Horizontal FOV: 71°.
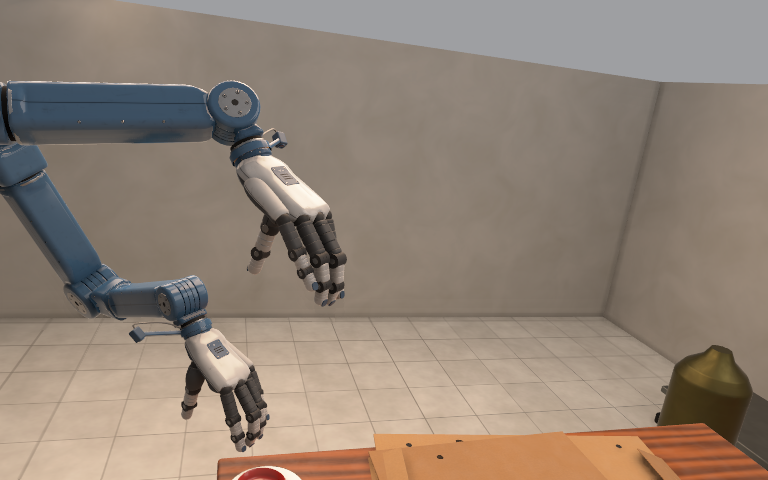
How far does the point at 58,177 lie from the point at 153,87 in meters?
2.922

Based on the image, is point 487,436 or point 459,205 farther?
point 459,205

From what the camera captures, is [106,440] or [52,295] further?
[52,295]

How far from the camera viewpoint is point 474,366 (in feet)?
11.400

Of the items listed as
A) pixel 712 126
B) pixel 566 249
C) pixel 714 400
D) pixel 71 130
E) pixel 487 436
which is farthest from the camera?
pixel 566 249

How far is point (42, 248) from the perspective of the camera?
1.300m

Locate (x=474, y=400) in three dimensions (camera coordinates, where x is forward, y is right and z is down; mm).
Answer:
(3080, 519, 921)

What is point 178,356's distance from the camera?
10.378 ft

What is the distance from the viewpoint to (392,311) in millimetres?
4061

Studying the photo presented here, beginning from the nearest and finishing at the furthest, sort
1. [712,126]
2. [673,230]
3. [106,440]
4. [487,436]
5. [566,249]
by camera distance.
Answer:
[487,436]
[106,440]
[712,126]
[673,230]
[566,249]

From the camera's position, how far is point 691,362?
2.298 metres

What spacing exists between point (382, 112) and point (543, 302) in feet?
6.767

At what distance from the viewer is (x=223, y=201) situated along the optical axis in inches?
137.77

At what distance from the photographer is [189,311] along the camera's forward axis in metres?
1.107

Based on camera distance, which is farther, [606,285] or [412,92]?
[606,285]

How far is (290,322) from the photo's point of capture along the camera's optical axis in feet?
12.407

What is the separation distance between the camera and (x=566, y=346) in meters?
3.938

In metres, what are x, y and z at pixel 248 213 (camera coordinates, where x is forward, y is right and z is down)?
(3.564, -0.900, -0.176)

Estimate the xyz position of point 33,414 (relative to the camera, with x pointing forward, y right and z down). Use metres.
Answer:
(2.511, -1.640, 0.816)

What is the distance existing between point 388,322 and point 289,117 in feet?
5.335

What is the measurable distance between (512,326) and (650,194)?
1474 millimetres

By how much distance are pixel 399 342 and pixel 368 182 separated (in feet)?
3.683

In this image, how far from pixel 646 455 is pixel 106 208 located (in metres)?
3.167
